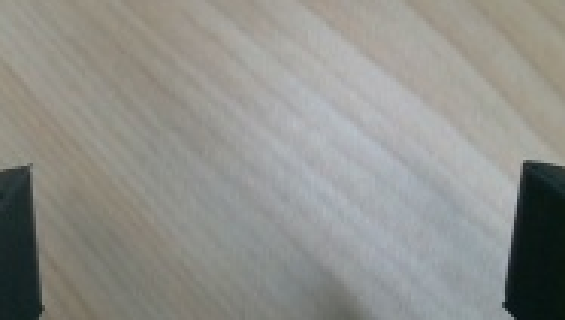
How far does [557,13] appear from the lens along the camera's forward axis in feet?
0.542

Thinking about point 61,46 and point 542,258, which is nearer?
point 542,258

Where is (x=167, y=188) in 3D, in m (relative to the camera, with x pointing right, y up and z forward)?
(-0.022, -0.005, 0.124)

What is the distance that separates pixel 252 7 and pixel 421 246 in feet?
0.201

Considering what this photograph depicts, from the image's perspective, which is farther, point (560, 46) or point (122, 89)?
point (560, 46)

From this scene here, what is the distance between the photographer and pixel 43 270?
11.3 centimetres

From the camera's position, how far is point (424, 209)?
13.8 centimetres

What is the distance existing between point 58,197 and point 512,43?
0.354ft

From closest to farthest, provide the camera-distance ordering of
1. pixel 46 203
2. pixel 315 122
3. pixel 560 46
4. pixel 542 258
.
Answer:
pixel 542 258 < pixel 46 203 < pixel 315 122 < pixel 560 46

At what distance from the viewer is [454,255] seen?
0.446 feet

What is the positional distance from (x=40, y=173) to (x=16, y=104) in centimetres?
1.5

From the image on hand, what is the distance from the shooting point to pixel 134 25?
134 mm

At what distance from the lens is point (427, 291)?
0.433 feet

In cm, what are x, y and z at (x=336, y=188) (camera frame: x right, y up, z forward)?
(1.0, -0.6, 13.4)

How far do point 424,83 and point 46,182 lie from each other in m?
0.083

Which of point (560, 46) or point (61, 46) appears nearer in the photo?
point (61, 46)

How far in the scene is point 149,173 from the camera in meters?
0.124

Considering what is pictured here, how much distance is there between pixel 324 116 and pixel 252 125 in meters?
0.016

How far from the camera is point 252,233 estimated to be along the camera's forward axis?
126 mm

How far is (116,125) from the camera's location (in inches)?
4.95

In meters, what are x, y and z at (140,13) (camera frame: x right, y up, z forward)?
(-0.030, 0.031, 0.135)

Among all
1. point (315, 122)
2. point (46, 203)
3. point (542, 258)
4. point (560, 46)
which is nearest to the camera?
point (542, 258)

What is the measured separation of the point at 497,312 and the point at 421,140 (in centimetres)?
3.8
